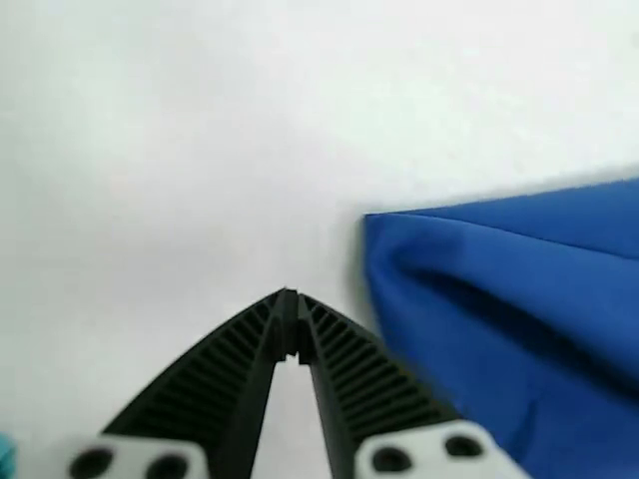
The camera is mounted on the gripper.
Query: What is the distance between the camera and the spot at pixel (x=269, y=347) (centimeters)? Format: JSON
Result: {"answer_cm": 11.1}
Query: The spot at pixel (x=630, y=425) is how far from the camera (centimeters)? Format: JSON
Result: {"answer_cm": 17.4}
Query: What is the depth value of the spot at pixel (x=222, y=150) (centimeters)? Format: JSON
Result: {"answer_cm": 17.1}
Query: The spot at pixel (x=363, y=280) is how far from the spot at pixel (x=615, y=314) (centimeters)? Format: JSON
Result: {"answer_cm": 9.0}
Query: how far the spot at pixel (x=250, y=249) from the spot at pixel (x=269, y=347)
(Unit: centimeters) Format: JSON
Result: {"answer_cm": 7.0}
Query: I'd like the distance from the camera to the spot at pixel (x=615, y=314). (Unit: centimeters) Format: JSON
Result: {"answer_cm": 16.0}
Query: distance camera the spot at pixel (x=363, y=280)
(Unit: centimeters) Format: JSON
Result: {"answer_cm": 17.6}
Query: From the camera, how far is the spot at pixel (x=250, y=249) (centimeters)? Format: JSON
Result: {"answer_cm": 17.6}
